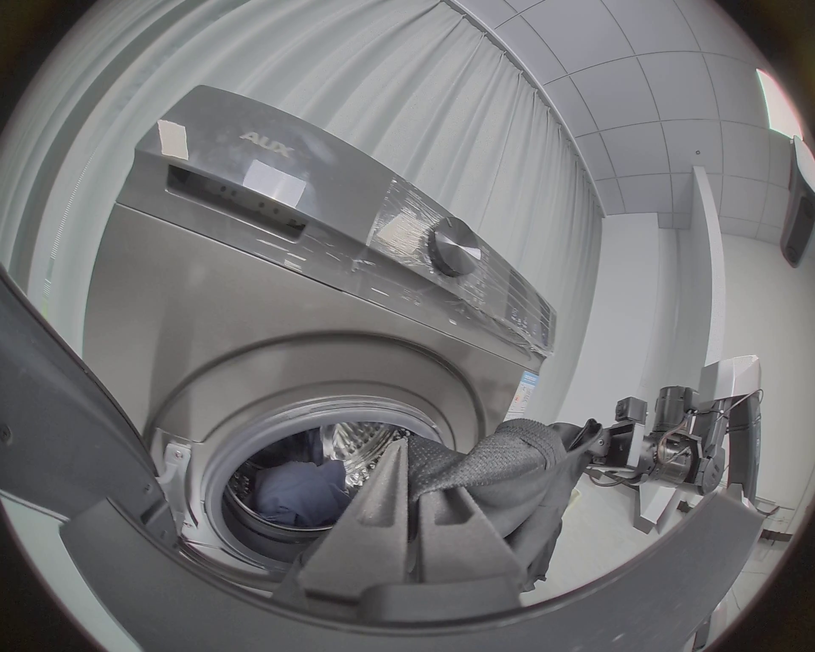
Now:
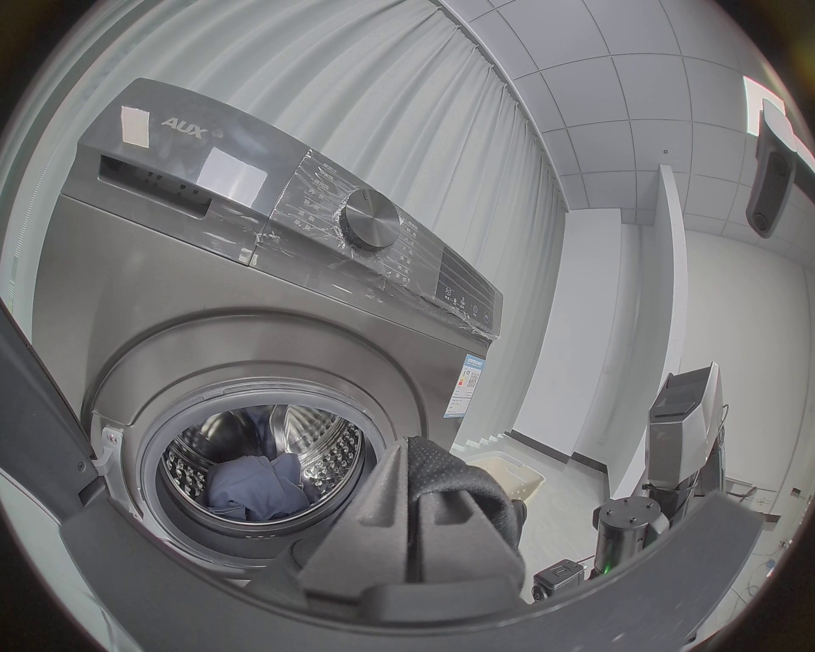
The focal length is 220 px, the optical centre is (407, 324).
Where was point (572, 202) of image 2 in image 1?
[608, 207]
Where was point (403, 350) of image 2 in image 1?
[473, 369]
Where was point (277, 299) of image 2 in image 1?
[369, 323]
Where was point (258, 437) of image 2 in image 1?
[307, 443]
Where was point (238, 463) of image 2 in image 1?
[287, 469]
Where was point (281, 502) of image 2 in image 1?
[331, 509]
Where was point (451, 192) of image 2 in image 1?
[491, 202]
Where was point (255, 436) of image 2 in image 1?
[304, 442]
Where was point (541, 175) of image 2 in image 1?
[577, 181]
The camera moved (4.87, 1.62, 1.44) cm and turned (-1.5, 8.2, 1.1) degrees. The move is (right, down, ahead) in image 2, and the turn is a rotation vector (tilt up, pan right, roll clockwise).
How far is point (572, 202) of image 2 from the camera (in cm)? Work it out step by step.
Same point in image 1: (608, 207)
Lens distortion: too large to triangulate
Depth by eye ≈ 220.7 cm
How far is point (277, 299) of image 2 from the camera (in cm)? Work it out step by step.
Same point in image 1: (369, 323)
Lens distortion: too large to triangulate
Depth by eye ≈ 16.6 cm
